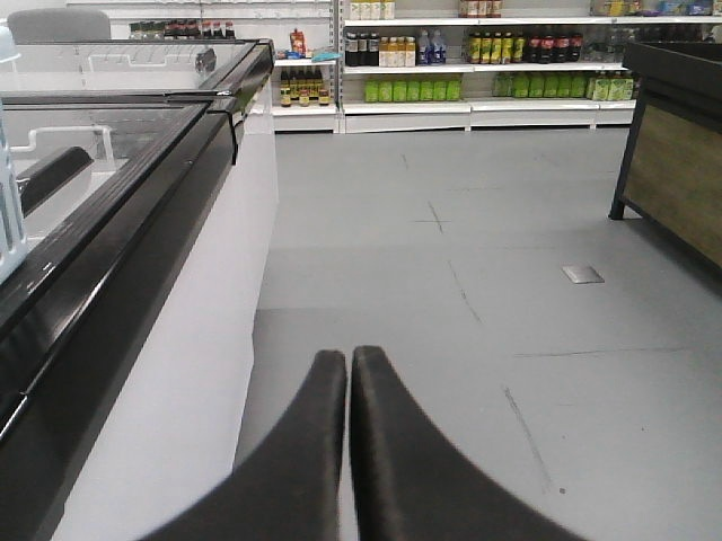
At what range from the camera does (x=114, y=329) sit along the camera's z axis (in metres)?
0.37

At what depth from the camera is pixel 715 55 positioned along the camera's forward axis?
2168mm

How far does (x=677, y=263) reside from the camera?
7.043 ft

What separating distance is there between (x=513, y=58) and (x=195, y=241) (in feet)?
12.37

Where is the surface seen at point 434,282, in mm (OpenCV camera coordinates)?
(319, 134, 2027)

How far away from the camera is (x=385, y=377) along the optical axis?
0.10 m

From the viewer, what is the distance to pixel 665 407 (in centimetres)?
145.3

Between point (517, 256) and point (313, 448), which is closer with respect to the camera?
point (313, 448)

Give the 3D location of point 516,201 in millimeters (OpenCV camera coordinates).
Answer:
(827, -219, 2731)

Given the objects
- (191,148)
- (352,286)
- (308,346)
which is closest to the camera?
(191,148)

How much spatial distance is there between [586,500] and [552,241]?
4.256ft

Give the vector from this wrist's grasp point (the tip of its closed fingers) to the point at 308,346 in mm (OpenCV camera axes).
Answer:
(-118, 275, 1558)

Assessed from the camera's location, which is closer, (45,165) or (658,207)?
(45,165)

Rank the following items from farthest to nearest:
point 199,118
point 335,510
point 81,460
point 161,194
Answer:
1. point 199,118
2. point 161,194
3. point 81,460
4. point 335,510

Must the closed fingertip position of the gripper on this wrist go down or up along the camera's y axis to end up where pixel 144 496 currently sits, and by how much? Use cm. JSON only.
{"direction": "down", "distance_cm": 18.0}

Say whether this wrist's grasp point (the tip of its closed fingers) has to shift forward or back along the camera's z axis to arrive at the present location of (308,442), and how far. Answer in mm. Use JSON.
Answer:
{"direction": "back", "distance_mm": 41}

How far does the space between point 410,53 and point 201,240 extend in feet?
11.18

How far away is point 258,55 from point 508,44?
2.94 meters

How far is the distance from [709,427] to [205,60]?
4.924 ft

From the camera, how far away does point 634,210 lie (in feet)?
7.75

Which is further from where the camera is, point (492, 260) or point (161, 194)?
point (492, 260)

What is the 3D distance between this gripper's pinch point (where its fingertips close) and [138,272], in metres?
0.34

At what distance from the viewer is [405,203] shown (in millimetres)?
2721

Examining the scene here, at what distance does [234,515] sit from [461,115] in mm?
4027

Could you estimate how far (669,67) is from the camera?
1976mm

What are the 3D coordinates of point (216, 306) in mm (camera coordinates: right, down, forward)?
(-185, 85, 782)

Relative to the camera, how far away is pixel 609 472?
1.27 metres
